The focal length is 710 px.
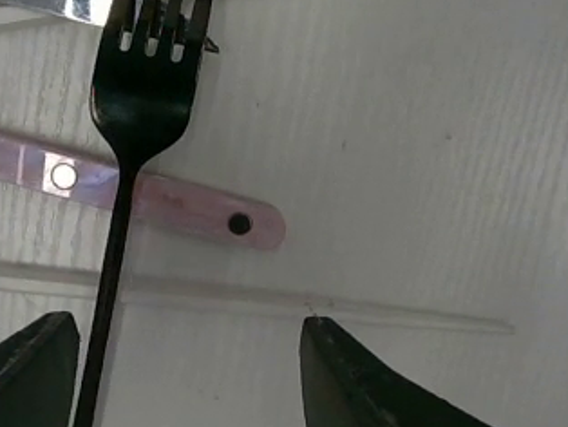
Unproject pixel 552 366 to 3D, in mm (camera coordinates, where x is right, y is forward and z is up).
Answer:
(74, 202, -43)

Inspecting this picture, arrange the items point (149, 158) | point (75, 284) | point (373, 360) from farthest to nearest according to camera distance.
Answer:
point (75, 284), point (149, 158), point (373, 360)

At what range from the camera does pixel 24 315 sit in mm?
189

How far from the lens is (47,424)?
0.124m

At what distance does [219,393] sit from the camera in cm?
19.8

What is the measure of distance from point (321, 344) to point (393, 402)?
0.104 feet

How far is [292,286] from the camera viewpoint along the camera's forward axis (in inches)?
7.54

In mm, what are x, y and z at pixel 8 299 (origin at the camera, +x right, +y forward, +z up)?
(-76, 187, -24)

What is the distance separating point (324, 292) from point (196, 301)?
0.035 m

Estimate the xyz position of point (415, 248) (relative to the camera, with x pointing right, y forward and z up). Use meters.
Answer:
(0.034, 0.191, -0.010)

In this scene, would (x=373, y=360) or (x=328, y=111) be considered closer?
(x=373, y=360)

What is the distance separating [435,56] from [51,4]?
9.4cm

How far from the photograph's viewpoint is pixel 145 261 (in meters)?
0.187

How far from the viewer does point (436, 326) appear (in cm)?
19.7

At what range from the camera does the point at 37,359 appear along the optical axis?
0.382 ft

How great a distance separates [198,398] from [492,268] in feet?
0.290

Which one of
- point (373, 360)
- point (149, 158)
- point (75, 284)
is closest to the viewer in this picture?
point (373, 360)

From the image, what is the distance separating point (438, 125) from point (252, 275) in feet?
0.201

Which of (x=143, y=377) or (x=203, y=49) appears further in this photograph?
(x=143, y=377)

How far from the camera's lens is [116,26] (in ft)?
0.532

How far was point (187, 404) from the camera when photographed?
0.198 meters

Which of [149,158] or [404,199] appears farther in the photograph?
[404,199]

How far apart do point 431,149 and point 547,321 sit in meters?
0.058
